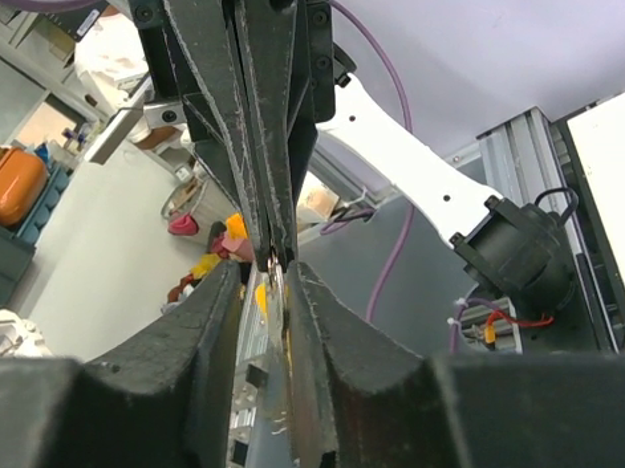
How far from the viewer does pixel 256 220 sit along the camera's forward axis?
0.154 meters

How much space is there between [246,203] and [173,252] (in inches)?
107.78

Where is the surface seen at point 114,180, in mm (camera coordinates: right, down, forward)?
(-1051, -282, 2696)

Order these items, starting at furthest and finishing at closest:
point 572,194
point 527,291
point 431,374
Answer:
point 572,194 > point 527,291 > point 431,374

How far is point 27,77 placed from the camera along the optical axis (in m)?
2.778

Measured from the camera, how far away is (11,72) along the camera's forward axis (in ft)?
8.905

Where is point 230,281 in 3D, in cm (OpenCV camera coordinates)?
(-1.9, 1.1, 12.1)

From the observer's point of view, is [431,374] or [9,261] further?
[9,261]

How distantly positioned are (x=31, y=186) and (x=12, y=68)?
3.068ft

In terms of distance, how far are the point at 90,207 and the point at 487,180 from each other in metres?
2.242

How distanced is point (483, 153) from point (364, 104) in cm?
31.5

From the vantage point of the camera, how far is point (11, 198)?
2153mm

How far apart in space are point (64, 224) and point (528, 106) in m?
2.214

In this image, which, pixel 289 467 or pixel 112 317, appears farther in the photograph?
pixel 112 317

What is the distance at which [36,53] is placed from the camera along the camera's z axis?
2672 mm

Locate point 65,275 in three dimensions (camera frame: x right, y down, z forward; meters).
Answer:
(-1.117, 0.187, 2.295)

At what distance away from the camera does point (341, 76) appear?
51.6cm

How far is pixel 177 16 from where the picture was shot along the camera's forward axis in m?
0.151

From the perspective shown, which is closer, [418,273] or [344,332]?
[344,332]

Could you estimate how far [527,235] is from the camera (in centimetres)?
48.1

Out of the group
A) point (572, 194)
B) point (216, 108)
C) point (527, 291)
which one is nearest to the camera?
point (216, 108)

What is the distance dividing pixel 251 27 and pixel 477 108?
0.659 m

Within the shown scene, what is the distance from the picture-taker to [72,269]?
7.627 feet
